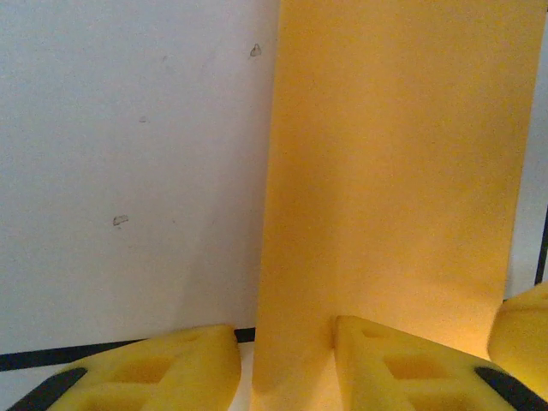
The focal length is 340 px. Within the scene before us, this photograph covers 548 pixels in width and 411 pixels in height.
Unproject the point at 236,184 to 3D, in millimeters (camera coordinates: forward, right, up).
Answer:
(79, -8, 5)

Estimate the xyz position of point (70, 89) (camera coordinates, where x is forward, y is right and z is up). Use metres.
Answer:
(0.066, -0.039, 0.023)

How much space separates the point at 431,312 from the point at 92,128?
103mm

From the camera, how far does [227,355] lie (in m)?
0.08

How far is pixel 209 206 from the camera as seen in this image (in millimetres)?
78

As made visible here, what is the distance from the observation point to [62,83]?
6.5 centimetres

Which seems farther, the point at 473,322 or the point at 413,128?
the point at 473,322

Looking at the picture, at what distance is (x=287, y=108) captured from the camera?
7.7cm

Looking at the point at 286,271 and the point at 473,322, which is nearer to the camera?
the point at 286,271

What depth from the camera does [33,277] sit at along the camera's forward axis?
69 millimetres

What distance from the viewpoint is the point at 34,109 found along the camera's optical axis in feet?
0.21

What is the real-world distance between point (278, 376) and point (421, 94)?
0.269 feet

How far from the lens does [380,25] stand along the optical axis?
0.08 meters

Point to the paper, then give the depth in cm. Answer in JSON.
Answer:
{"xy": [395, 171], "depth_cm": 8.8}

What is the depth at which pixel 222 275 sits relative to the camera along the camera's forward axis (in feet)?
0.27

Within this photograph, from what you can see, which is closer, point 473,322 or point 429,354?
point 429,354

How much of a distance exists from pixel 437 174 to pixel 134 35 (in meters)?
0.08

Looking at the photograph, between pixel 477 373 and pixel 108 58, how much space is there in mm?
93
